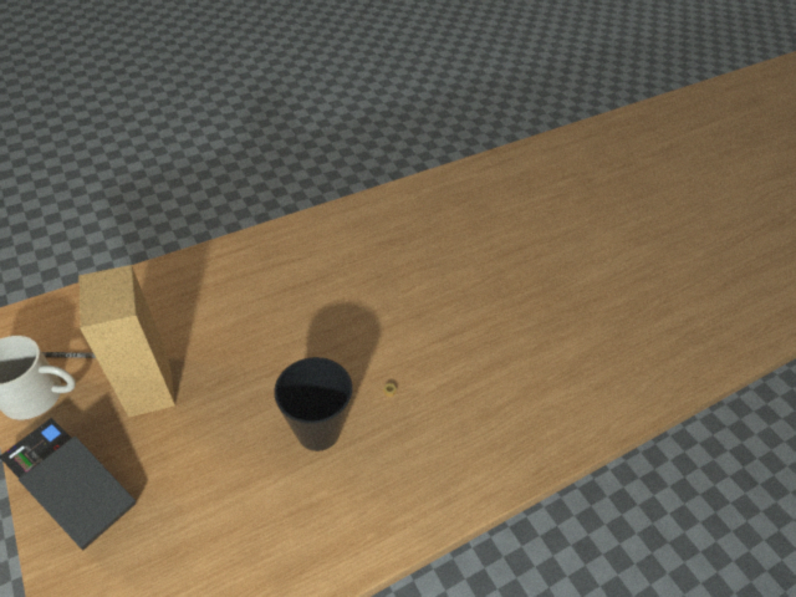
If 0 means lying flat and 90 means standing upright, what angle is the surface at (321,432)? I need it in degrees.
around 80°
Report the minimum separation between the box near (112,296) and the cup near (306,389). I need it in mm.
around 156 millimeters
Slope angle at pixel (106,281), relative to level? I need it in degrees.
around 0°
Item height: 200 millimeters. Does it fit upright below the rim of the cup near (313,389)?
no
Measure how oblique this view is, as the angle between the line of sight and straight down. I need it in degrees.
around 41°
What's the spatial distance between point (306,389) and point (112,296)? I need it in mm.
around 266 millimeters
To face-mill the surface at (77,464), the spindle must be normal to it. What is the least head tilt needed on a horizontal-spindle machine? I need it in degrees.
around 68°
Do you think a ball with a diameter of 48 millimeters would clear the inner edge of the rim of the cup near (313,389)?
yes
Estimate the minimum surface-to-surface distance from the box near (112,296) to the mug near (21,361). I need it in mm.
around 55 millimeters
